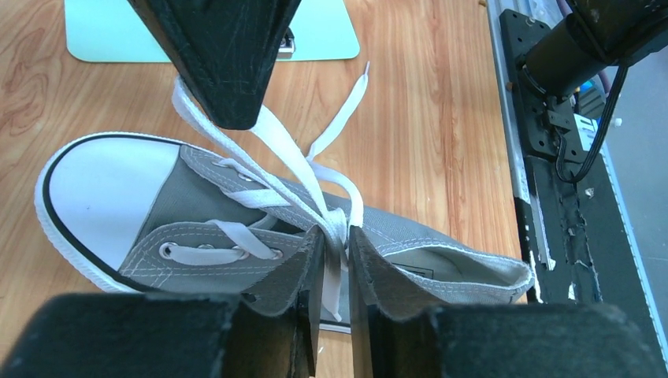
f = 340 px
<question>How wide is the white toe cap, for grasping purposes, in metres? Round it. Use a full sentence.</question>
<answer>The white toe cap measures 0.05m across.</answer>
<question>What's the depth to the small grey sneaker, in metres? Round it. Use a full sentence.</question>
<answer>The picture puts the small grey sneaker at a depth of 0.16m.</answer>
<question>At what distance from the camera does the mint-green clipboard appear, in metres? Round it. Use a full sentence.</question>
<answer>The camera sees the mint-green clipboard at a depth of 0.24m.</answer>
